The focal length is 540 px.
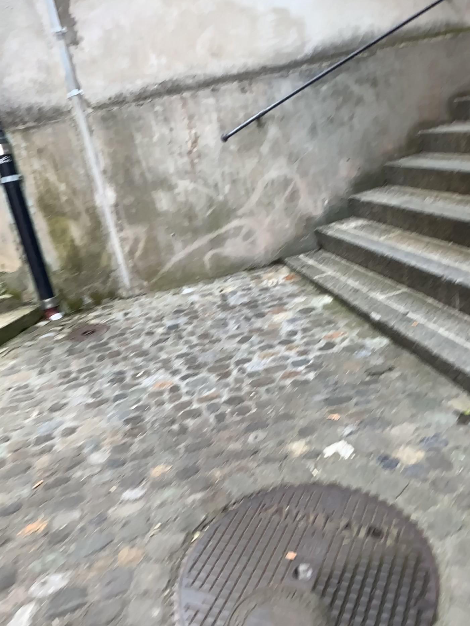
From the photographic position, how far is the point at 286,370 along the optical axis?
245cm

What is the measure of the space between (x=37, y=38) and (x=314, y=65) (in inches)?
73.4

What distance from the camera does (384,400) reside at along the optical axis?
82.5 inches

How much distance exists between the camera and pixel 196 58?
3647 mm

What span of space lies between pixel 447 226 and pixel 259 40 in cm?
191

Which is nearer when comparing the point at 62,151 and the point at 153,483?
the point at 153,483

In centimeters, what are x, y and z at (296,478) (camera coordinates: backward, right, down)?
(-180, 21, 55)

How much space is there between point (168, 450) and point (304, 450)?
52 cm

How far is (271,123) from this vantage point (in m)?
3.80

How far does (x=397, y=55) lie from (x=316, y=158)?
2.99ft

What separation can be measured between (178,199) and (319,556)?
2836 millimetres

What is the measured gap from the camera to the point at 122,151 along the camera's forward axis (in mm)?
3685

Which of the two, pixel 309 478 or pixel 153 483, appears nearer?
pixel 309 478

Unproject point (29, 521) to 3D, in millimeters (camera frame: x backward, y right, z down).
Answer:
(-1863, -710, 721)

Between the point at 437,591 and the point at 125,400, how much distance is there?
1552 millimetres

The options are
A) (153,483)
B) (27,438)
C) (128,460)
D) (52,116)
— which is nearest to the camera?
(153,483)

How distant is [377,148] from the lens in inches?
156

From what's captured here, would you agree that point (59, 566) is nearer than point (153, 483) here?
Yes

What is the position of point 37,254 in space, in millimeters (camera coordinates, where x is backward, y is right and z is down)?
(-3727, -1374, -407)

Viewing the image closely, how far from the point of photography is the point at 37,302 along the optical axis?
3.79 meters

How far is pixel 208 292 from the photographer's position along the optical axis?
3544 mm

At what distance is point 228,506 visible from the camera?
1.74m

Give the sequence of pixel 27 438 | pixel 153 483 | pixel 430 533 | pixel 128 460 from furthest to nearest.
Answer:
pixel 27 438 > pixel 128 460 > pixel 153 483 > pixel 430 533
